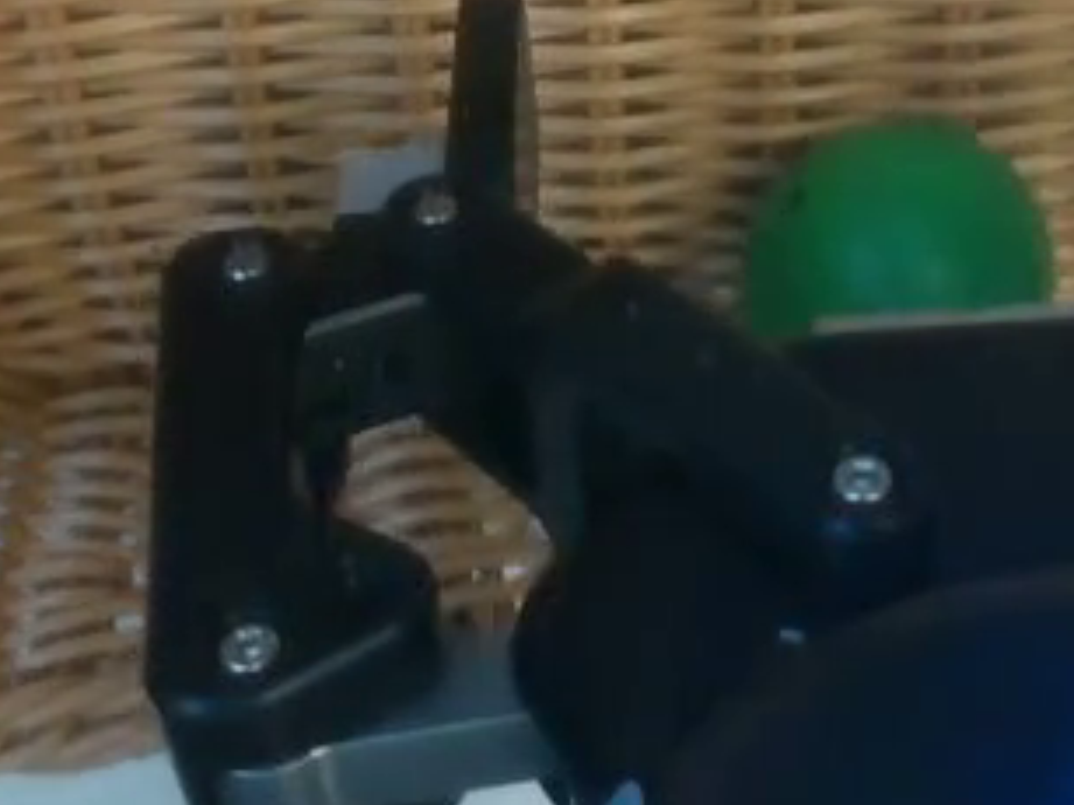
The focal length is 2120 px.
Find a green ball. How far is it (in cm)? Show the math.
Pixel: (900, 215)
Edge pixels: (749, 243), (1033, 200)
Apparent size = √((1033 - 749)² + (243 - 200)²) = 287 px
Actual size ≈ 4.0 cm
Depth = focal length · actual size / apparent size = 2120 · 4.0 / 287 = 29.5 cm
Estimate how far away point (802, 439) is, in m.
0.139
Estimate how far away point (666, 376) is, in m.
0.149
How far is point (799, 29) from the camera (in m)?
0.304
